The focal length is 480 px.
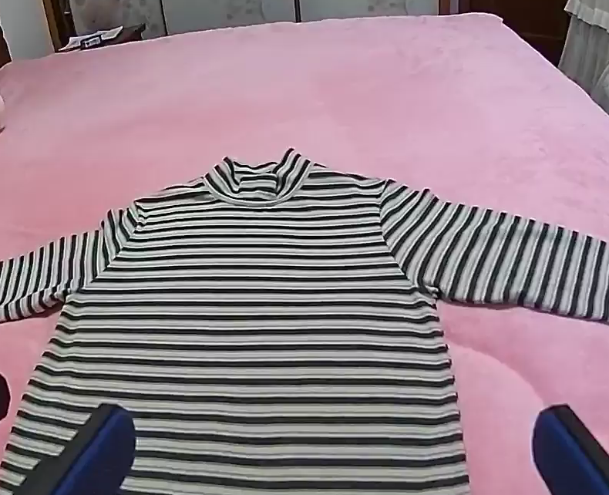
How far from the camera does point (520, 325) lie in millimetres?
434

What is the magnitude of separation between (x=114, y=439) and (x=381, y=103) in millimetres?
872

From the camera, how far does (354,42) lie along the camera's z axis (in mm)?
1287

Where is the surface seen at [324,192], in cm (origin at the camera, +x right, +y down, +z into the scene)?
(2.6, -7.4, 63.5)

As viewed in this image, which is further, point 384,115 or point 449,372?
point 384,115

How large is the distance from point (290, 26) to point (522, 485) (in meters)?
1.555

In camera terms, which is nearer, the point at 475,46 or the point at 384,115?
the point at 384,115

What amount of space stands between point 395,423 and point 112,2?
257.4cm

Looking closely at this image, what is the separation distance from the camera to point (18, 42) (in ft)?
6.373

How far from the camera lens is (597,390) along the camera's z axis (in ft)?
1.186

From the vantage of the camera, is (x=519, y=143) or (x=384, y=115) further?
(x=384, y=115)

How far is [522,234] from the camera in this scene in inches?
20.68

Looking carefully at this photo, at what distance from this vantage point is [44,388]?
0.423m

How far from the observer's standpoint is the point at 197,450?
365 mm

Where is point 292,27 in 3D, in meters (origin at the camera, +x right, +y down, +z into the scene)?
(-0.050, -0.763, 1.514)

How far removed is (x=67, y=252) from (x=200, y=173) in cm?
24.6

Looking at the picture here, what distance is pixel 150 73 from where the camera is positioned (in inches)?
49.60

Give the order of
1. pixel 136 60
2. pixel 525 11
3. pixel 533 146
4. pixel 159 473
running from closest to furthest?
pixel 159 473
pixel 533 146
pixel 136 60
pixel 525 11

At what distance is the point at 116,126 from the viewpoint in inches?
37.80

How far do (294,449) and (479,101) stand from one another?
76.0 cm

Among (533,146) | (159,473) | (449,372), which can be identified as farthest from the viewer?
(533,146)

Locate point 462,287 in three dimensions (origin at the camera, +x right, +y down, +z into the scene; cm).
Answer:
(16.5, 4.2, 47.7)

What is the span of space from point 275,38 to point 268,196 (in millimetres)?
966
